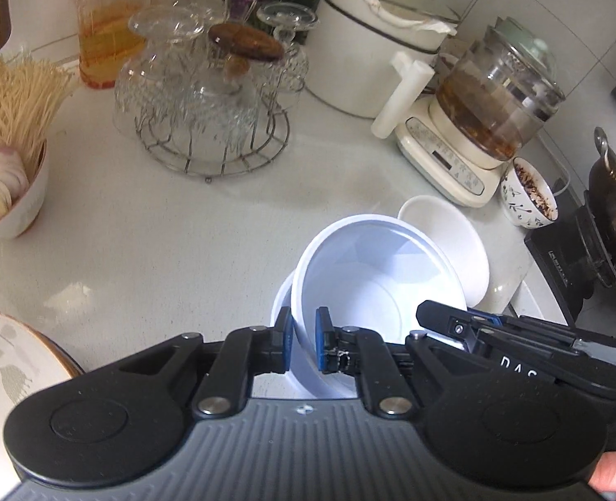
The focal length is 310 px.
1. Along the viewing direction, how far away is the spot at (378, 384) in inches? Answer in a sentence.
The scene depth at the spot at (378, 384) is 2.7 inches.
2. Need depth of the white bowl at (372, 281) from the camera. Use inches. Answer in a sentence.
The white bowl at (372, 281) has a depth from the camera of 8.6 inches.
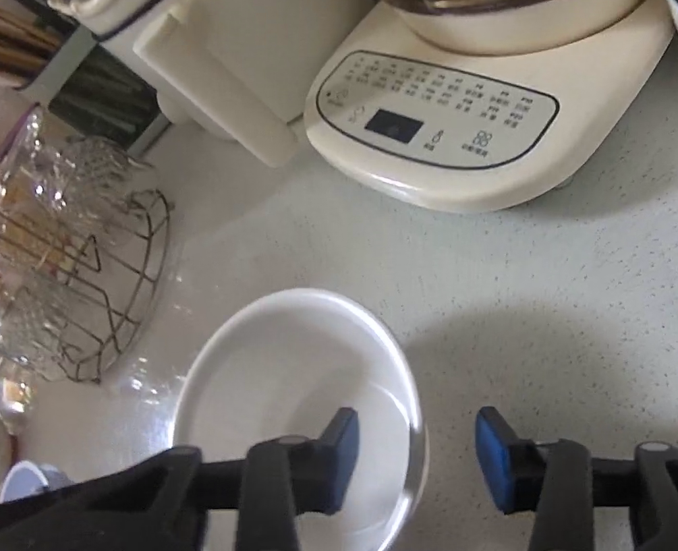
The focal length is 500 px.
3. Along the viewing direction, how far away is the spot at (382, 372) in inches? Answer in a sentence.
The scene depth at the spot at (382, 372) is 8.1 inches.
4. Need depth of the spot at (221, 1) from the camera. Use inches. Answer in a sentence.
The spot at (221, 1) has a depth from the camera of 9.5 inches.
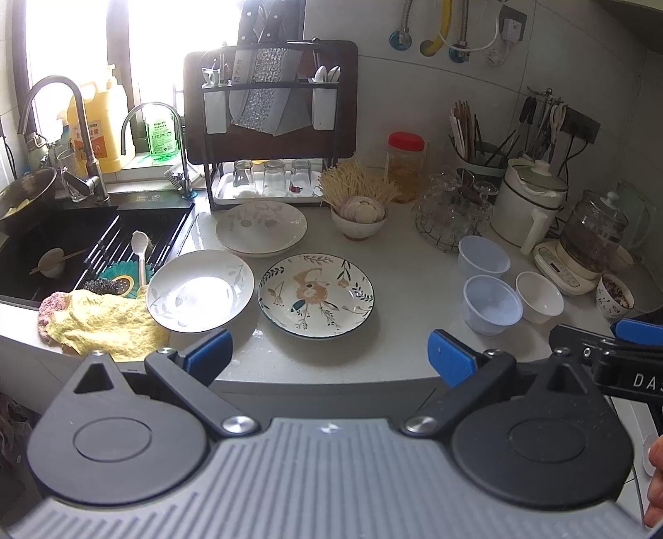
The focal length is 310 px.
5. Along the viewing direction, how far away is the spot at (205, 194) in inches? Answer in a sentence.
The scene depth at the spot at (205, 194) is 30.1 inches.
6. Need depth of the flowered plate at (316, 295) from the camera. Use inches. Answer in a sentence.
The flowered plate at (316, 295) has a depth from the camera of 20.5 inches.
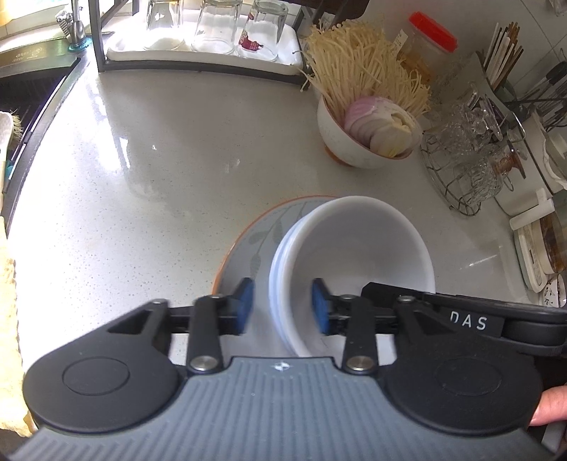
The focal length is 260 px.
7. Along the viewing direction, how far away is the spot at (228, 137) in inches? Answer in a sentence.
The scene depth at the spot at (228, 137) is 10.6 inches.
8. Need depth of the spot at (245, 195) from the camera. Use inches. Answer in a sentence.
The spot at (245, 195) has a depth from the camera of 9.9 inches.
